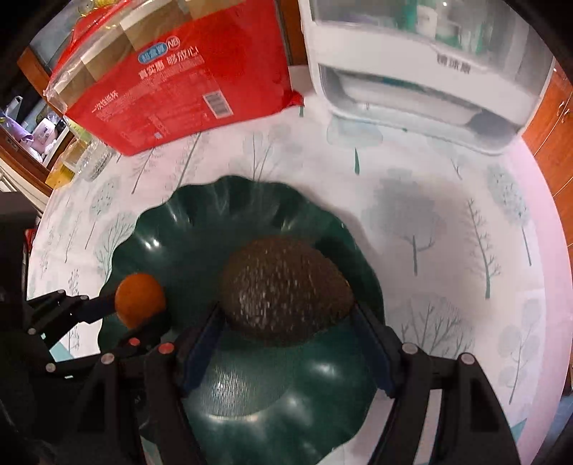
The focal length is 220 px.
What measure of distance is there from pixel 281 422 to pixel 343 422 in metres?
0.042

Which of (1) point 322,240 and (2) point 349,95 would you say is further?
(2) point 349,95

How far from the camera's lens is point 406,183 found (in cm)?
16.8

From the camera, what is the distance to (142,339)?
110mm

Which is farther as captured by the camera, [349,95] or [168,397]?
[349,95]

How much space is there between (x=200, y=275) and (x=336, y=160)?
0.156 meters

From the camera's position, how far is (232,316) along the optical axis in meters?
0.102

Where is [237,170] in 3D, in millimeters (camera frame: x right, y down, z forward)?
(-49, -75, 203)

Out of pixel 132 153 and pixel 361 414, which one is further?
pixel 132 153

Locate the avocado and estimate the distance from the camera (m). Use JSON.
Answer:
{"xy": [285, 288], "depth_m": 0.097}

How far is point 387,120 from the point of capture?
0.624 ft

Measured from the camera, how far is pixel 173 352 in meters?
0.069

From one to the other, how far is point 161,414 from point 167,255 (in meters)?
0.153

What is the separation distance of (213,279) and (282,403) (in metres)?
0.104

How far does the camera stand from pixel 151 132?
0.219 m

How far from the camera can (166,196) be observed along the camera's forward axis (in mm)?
209

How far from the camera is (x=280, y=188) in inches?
6.04

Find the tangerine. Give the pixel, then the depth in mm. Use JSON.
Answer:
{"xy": [140, 299], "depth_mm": 134}

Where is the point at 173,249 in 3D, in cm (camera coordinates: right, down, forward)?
(-9.8, 0.3, 17.2)
